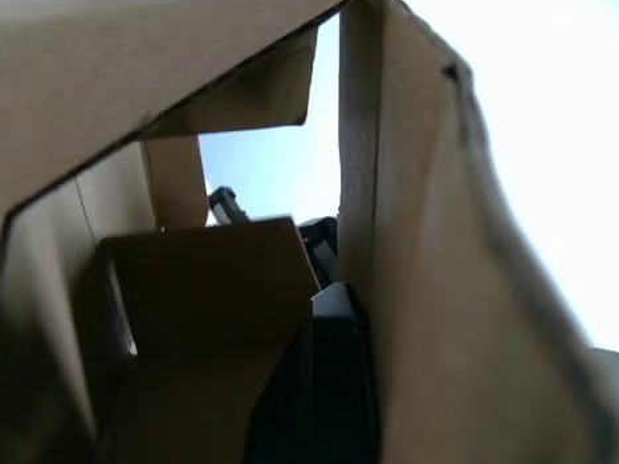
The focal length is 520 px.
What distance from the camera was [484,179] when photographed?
5.3 centimetres

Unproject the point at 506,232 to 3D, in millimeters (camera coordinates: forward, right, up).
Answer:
(50, 19, 0)

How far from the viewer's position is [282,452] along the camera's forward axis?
62mm

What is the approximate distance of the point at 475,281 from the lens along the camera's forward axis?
2.10 inches

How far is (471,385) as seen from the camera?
0.05 meters

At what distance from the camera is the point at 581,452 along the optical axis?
42 millimetres

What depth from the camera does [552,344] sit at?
0.04 meters

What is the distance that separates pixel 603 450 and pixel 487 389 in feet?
0.04

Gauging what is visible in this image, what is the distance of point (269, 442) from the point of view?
0.06 metres

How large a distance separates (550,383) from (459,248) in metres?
0.02

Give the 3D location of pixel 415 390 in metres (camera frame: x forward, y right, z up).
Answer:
(0.062, 0.013, -0.019)

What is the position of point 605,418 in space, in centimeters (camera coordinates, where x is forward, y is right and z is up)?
(4.2, 2.4, -1.5)

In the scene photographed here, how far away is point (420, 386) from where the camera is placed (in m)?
0.06

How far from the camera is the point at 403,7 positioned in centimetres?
6.3
